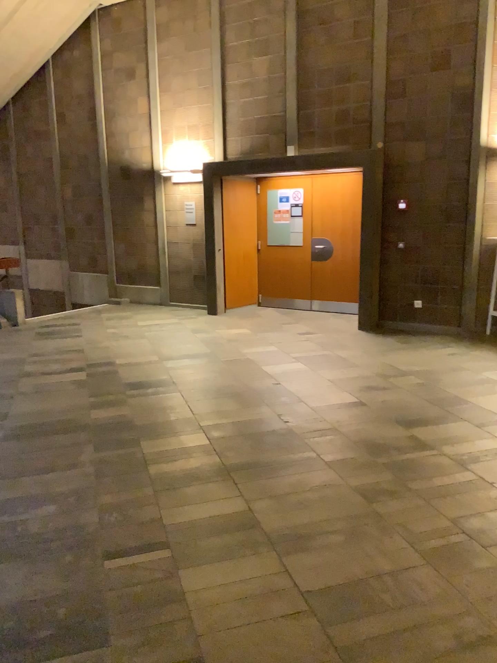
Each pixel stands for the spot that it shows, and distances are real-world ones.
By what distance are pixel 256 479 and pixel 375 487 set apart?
26.5 inches

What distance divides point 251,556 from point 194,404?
2046 millimetres

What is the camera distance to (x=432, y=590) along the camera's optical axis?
223 centimetres

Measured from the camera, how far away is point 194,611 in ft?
7.02

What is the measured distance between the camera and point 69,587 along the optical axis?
228 cm

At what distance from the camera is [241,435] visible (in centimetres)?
382

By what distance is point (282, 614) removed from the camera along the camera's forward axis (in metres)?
2.12

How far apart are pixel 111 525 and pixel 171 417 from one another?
146 centimetres

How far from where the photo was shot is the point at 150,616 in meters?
2.11

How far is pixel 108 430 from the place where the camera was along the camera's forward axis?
3.92 m

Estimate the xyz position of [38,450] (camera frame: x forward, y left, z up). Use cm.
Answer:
(363, 138, -83)

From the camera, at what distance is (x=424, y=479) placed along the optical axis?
3152 mm

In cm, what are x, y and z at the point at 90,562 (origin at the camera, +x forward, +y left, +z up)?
(244, 70, -106)

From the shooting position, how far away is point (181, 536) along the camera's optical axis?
2.63 meters

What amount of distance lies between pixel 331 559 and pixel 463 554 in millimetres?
593

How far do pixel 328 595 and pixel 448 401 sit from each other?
103 inches

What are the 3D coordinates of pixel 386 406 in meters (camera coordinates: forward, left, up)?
(4.34, -1.09, -0.65)
